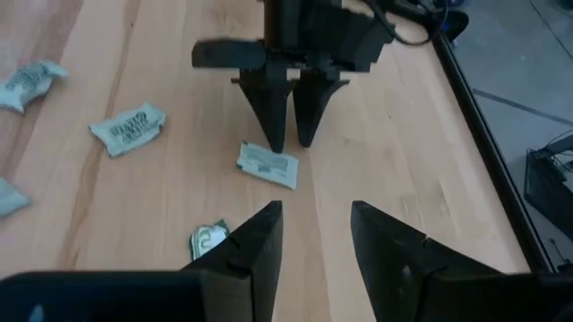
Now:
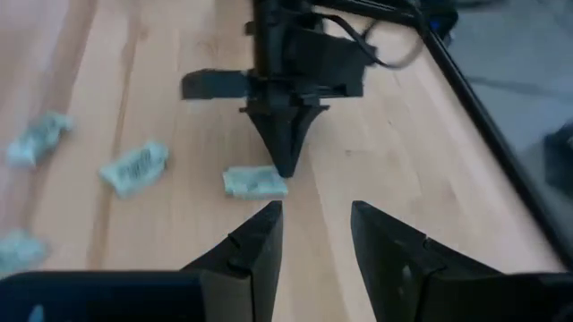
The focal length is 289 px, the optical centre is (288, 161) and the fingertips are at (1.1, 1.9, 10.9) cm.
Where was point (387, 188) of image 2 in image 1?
[379, 182]
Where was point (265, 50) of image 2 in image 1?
[279, 20]
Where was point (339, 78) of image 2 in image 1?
[356, 55]
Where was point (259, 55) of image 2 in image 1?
[271, 26]
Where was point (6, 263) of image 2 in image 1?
out of view
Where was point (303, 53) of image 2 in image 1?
[322, 25]
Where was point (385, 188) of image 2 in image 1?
[377, 182]
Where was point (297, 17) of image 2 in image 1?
out of view
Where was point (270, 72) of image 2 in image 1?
[284, 43]
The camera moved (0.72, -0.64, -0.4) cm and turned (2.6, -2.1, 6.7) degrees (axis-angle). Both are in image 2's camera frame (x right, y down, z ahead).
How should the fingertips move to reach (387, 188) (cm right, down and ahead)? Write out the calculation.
Match in image 1: (379, 182)
Lens distortion: small
Corrected for the turn = (379, 182) rotated by (-2.6, 2.1, -6.7) degrees = (394, 184)
Parallax in x = 394 - 387 = 7 px, too small to triangulate
Depth by eye ≈ 33.2 cm
Right of the camera = (x - centre x) * depth / focal length = (387 - 288) * 33.2 / 289 = 11.4 cm
Down from the camera = (y - centre y) * depth / focal length = (188 - 161) * 33.2 / 289 = 3.1 cm
From the fingertips = (right, down, depth) - fingertips = (11.4, 3.1, 33.2) - (1.1, 1.9, 10.9) = (10.3, 1.2, 22.3) cm
Would closing now pinch that exact spot? no
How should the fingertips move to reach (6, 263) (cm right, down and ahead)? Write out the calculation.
Match in image 1: out of view, so can't triangulate
Depth by eye ≈ 18.8 cm
Right of the camera ≈ -18.6 cm
Down from the camera ≈ 6.7 cm
From the fingertips = (right, down, depth) - fingertips = (-18.6, 6.7, 18.8) - (1.1, 1.9, 10.9) = (-19.7, 4.8, 7.9) cm
Would closing now pinch that exact spot? no
